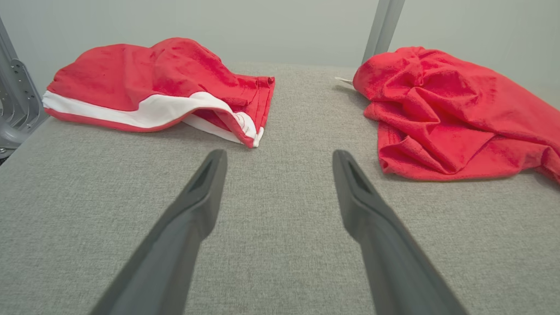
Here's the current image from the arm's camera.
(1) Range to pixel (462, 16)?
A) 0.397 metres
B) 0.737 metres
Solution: B)
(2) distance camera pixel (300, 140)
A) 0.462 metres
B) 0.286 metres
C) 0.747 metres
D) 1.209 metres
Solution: B)
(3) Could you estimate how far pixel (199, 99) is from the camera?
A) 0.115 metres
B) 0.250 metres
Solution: B)
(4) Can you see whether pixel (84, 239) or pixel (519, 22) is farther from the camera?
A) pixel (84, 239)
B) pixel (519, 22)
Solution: B)
